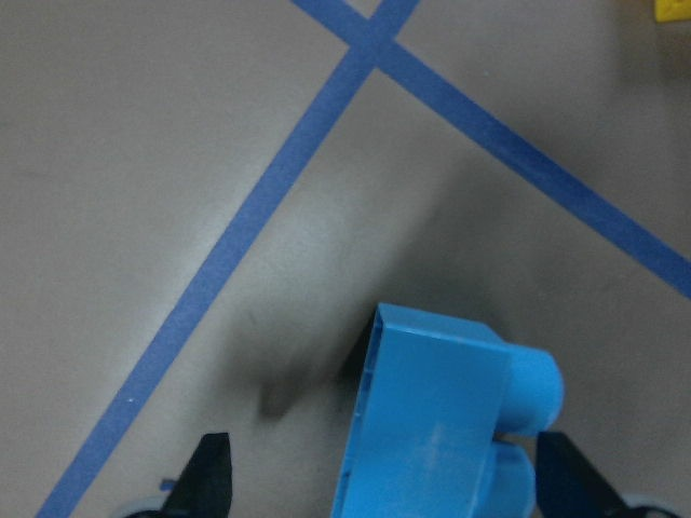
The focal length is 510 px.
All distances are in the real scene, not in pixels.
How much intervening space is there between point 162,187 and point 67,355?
0.222 ft

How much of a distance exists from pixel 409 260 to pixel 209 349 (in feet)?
0.246

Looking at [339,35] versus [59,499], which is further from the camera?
[59,499]

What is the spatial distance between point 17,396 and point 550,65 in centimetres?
21.0

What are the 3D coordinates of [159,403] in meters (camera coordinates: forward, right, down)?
(0.177, -0.068, 0.051)

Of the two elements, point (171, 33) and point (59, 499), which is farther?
point (59, 499)

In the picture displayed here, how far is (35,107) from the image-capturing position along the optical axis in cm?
16.1

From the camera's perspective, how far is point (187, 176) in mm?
165

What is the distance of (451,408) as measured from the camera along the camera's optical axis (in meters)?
0.138

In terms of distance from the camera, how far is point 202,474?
0.119 meters

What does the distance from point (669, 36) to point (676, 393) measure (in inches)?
4.67

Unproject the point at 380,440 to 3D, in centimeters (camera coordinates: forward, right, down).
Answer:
(13.9, 0.7, 5.0)

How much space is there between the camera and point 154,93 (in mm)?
161

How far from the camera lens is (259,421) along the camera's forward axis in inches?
6.99

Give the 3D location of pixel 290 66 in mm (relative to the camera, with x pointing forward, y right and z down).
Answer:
(160, -20, -61)

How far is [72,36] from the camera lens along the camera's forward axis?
157 mm

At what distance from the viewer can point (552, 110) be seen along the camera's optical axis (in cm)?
16.2

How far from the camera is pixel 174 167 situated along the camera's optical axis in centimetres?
16.5

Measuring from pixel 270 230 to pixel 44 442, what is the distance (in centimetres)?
11.1

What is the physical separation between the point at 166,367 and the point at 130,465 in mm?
39
